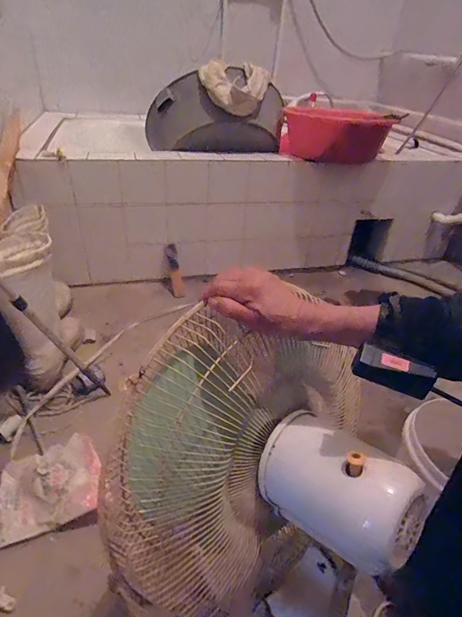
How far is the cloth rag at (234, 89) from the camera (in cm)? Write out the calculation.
Edge pixels: (198, 78), (271, 78)
Actual size ≈ 25.2 cm
Size in the image = 271 - 198 = 73 px
Focal length ≈ 360 px
Depth = focal length · actual size / size in the image = 360 · 25.2 / 73 = 124.3 cm
